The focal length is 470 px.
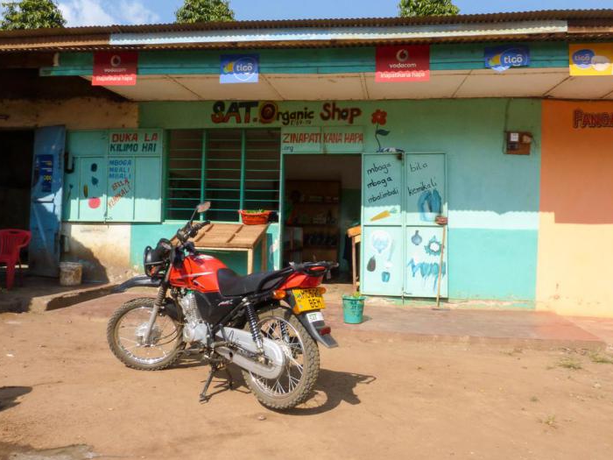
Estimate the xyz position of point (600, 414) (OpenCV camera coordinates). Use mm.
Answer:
(2133, 1341, 3400)

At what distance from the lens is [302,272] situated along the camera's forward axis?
128 inches

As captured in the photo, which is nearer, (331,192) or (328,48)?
(328,48)

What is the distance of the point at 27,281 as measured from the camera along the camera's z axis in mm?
7782

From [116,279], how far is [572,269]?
23.8ft

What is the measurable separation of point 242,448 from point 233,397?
0.82m

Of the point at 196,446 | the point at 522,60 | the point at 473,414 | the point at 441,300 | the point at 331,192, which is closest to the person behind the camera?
the point at 196,446

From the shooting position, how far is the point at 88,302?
270 inches

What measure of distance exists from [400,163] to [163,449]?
5.65 metres

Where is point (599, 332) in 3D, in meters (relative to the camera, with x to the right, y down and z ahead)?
(3.60, 1.26, 5.76)

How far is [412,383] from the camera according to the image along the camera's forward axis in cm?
400

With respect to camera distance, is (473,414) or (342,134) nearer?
(473,414)

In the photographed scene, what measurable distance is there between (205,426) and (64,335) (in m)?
3.11

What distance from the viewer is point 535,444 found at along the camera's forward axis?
9.41 feet

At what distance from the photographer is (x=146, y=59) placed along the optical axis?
6698 mm

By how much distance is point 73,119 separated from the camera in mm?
8359

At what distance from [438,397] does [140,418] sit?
2197mm

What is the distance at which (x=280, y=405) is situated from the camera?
320cm

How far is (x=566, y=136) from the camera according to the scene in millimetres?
7023

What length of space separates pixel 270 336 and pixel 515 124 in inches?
219

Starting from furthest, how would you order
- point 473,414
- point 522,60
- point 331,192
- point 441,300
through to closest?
point 331,192
point 441,300
point 522,60
point 473,414

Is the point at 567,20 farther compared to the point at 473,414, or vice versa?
the point at 567,20

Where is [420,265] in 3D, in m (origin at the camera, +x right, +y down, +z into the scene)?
(1.74, 0.55, 7.18)
